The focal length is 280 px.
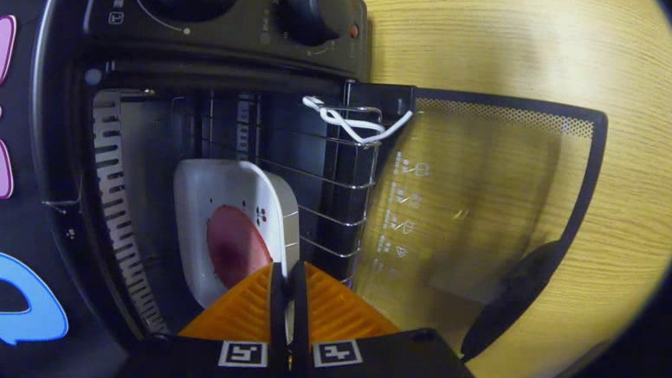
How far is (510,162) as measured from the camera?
16.1 centimetres

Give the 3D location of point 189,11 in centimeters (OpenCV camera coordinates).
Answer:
(-4.8, -6.9, 6.9)

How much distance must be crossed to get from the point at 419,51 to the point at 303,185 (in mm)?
143

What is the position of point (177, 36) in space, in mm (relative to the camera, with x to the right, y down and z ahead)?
(-53, -59, 73)

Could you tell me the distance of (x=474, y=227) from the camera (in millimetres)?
183

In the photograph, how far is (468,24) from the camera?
0.145m

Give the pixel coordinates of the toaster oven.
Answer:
(216, 90)

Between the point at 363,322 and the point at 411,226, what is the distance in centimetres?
12.3

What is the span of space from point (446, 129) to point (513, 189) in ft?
0.219

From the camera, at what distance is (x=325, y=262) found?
0.705 feet

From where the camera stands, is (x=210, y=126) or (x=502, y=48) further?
(x=210, y=126)

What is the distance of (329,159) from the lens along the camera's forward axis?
18.7cm

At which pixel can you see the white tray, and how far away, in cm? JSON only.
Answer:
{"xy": [196, 206], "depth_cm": 21.5}

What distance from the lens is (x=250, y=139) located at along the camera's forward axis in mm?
231

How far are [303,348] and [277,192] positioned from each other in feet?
0.304

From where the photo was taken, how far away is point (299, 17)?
109mm

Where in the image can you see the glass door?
(482,195)

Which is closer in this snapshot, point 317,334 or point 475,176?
point 317,334

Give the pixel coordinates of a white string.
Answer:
(355, 124)

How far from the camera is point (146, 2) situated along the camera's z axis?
57 mm

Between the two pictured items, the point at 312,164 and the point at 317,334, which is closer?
the point at 317,334

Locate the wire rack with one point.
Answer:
[327,176]
